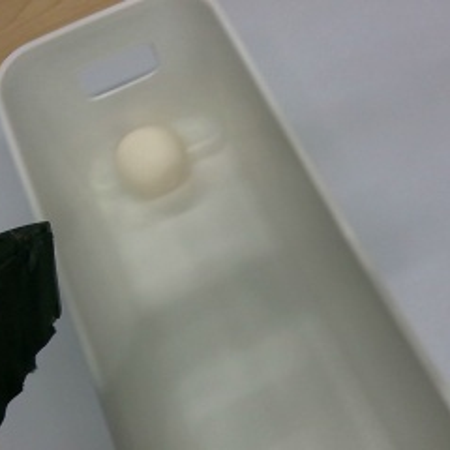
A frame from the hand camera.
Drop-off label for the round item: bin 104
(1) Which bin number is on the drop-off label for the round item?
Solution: The label says bin 104.
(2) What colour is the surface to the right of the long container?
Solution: Pale grey
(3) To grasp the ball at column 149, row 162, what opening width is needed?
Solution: about 4.4 centimetres
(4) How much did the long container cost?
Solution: Can't tell from the photo
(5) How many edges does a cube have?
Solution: Twelve
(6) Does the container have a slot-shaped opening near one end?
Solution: Yes, it does
